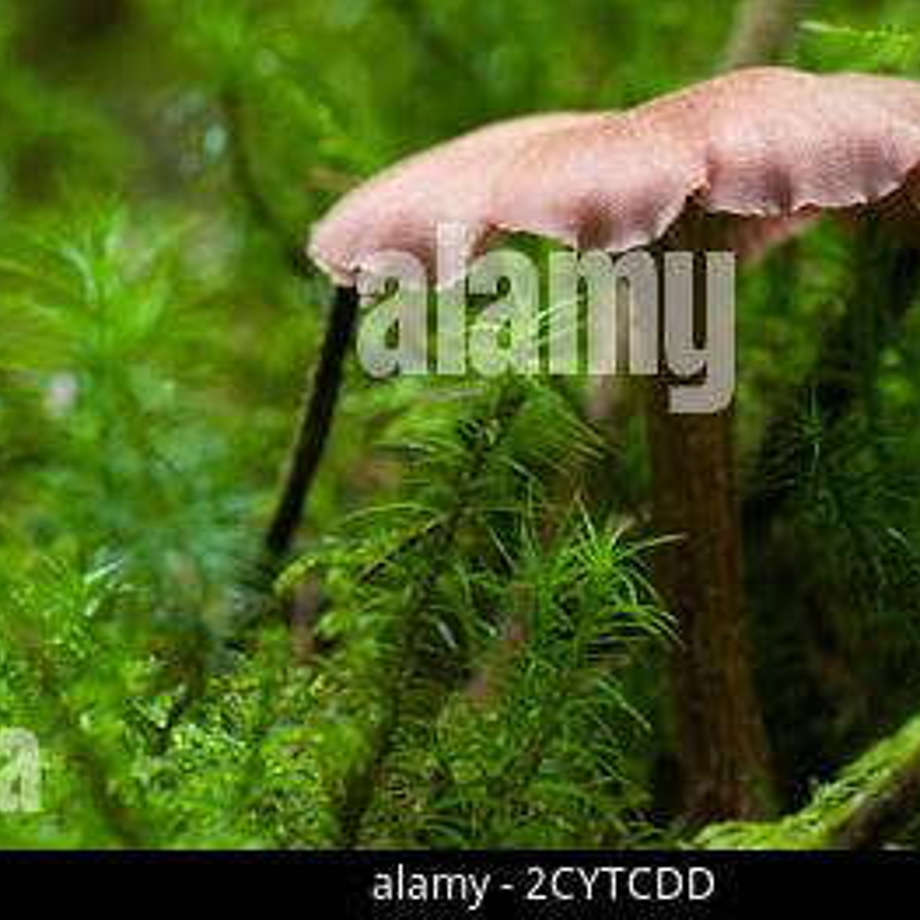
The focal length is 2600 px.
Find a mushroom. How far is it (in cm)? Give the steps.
Position in the image: (697, 208)
Opposite edges: (690, 816), (725, 75)
Span in pixels = sqrt((725 - 690)**2 + (816 - 75)**2) = 742 px
Physical span ~ 5.5 cm
Distance from the camera = focal length * physical span / span in pixels = 2600 * 5.5 / 742 = 19.3 cm
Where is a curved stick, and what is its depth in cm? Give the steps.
Position in the image: (313, 418)
Opposite edges: (274, 557), (351, 288)
Span in pixels = sqrt((351 - 274)**2 + (557 - 288)**2) = 280 px
Physical span ~ 2.4 cm
Distance from the camera = focal length * physical span / span in pixels = 2600 * 2.4 / 280 = 22.3 cm
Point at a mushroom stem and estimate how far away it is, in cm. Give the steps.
Position in the image: (708, 589)
Opposite edges: (680, 225), (729, 813)
Span in pixels = sqrt((729 - 680)**2 + (813 - 225)**2) = 590 px
Physical span ~ 4.9 cm
Distance from the camera = focal length * physical span / span in pixels = 2600 * 4.9 / 590 = 21.6 cm
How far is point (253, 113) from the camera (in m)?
0.294
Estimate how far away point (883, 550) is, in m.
0.214
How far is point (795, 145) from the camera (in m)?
0.188
